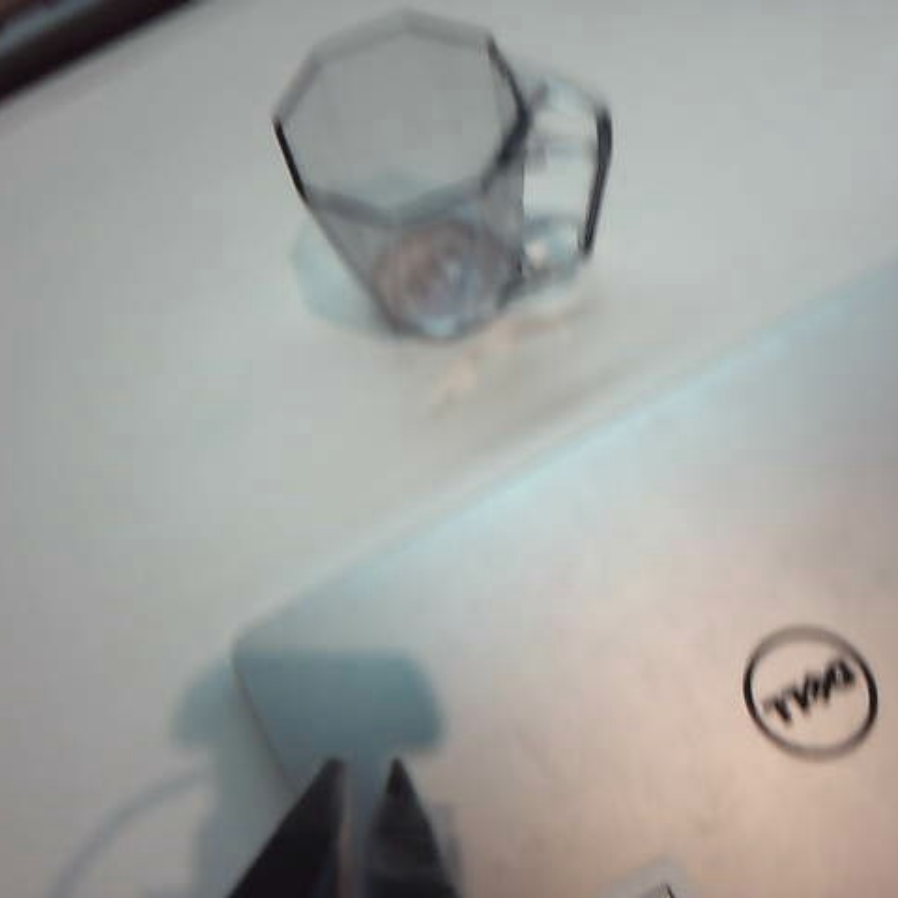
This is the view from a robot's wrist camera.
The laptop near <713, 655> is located 8.3in from the end effector's fingertips.
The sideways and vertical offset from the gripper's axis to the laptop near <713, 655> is 3.7in right and 4.5in down.
